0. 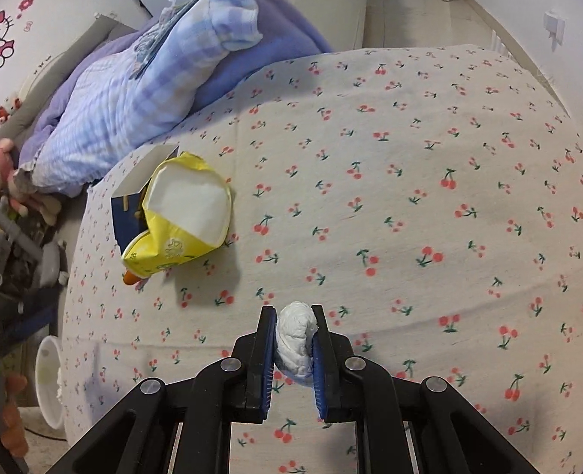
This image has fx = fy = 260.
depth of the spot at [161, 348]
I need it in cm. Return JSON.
{"value_cm": 20.0}

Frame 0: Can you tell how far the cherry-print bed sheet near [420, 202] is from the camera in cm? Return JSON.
{"value_cm": 17.6}

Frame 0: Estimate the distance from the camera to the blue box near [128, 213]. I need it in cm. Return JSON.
{"value_cm": 18.1}

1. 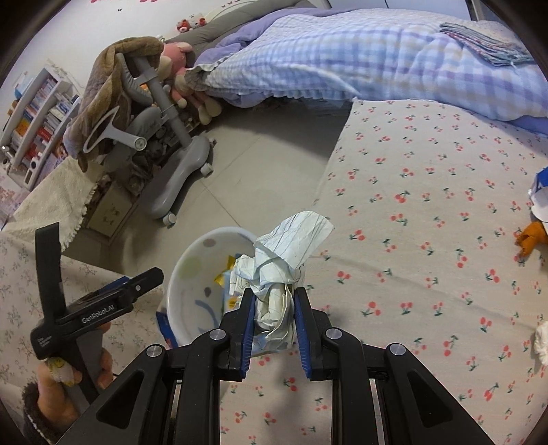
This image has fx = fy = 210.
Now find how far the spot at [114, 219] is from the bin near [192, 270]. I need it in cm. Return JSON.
{"value_cm": 150.8}

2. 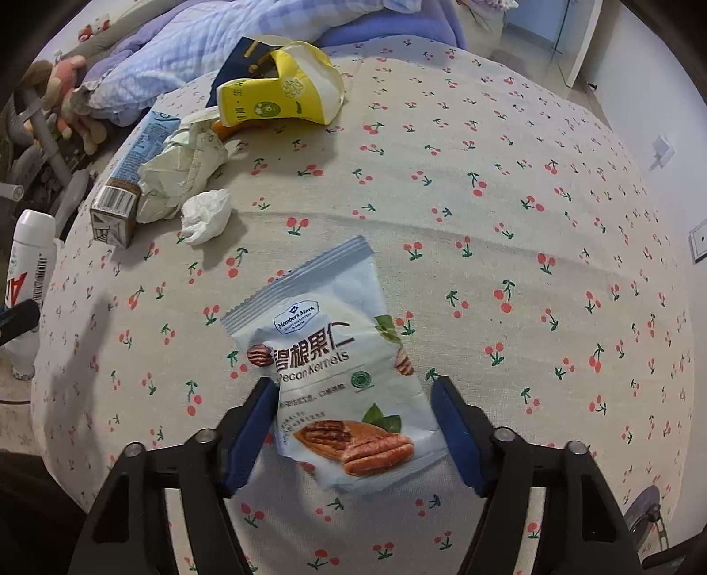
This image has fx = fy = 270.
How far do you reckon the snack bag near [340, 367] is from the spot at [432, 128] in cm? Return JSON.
{"value_cm": 17.6}

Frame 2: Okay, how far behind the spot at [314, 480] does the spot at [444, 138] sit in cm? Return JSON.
{"value_cm": 5.8}

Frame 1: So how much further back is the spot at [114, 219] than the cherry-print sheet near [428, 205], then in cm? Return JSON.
{"value_cm": 113.2}

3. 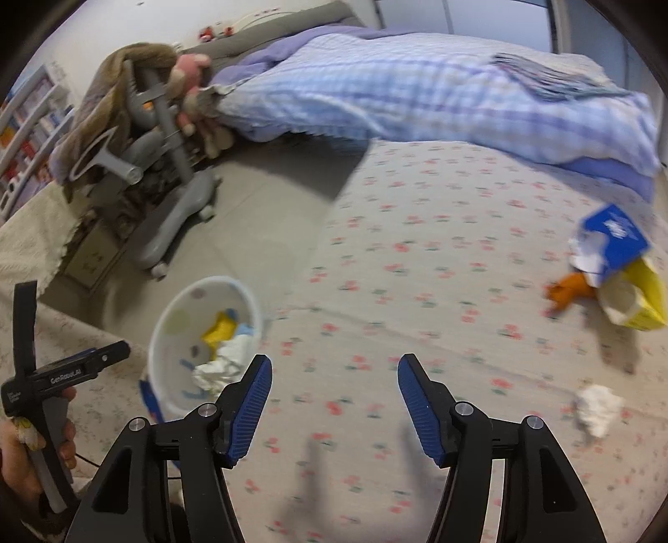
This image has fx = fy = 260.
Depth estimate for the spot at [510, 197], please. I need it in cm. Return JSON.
{"value_cm": 23.6}

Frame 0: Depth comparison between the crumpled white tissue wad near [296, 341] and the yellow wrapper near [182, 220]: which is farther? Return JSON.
{"value": "yellow wrapper"}

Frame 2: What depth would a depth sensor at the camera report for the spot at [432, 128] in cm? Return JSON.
{"value_cm": 16.0}

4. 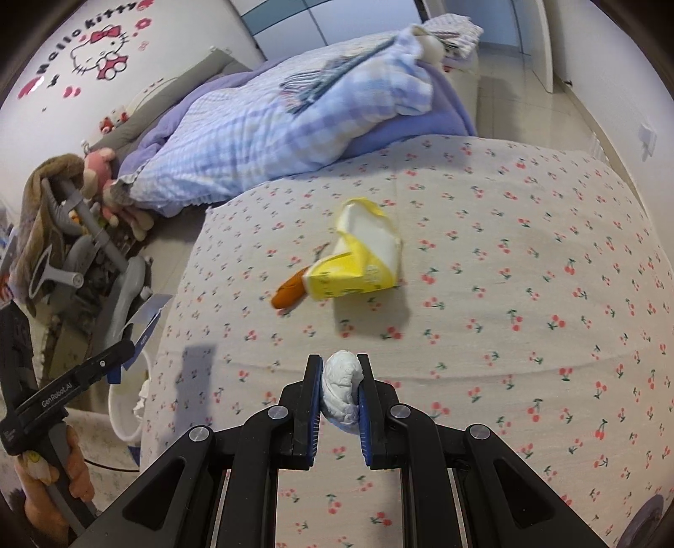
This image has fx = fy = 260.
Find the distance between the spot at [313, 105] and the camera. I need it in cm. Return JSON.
{"value_cm": 28.5}

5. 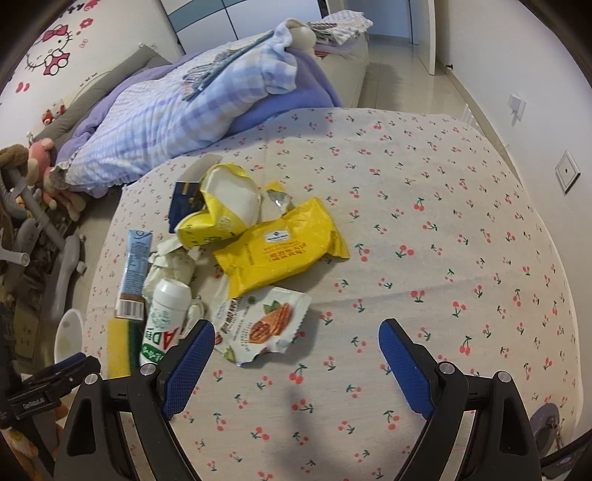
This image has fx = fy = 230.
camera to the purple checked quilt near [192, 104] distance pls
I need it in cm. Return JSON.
{"value_cm": 28.8}

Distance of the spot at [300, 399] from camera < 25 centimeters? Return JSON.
{"value": true}

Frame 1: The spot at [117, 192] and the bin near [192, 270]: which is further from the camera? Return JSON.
{"value": "spot at [117, 192]"}

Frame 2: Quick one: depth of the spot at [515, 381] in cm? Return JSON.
{"value_cm": 10.8}

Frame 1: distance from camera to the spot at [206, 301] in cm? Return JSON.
{"value_cm": 36.8}

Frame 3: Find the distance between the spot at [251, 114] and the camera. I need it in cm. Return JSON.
{"value_cm": 80.3}

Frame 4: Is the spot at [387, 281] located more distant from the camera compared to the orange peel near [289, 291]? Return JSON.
{"value": false}

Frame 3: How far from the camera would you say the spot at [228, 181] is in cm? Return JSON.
{"value_cm": 113.5}

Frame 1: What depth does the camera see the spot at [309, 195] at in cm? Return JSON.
{"value_cm": 67.2}

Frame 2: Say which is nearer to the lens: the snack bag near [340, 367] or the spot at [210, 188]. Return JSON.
{"value": "snack bag near [340, 367]"}

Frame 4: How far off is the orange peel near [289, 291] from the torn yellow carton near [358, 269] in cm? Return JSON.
{"value_cm": 10.7}

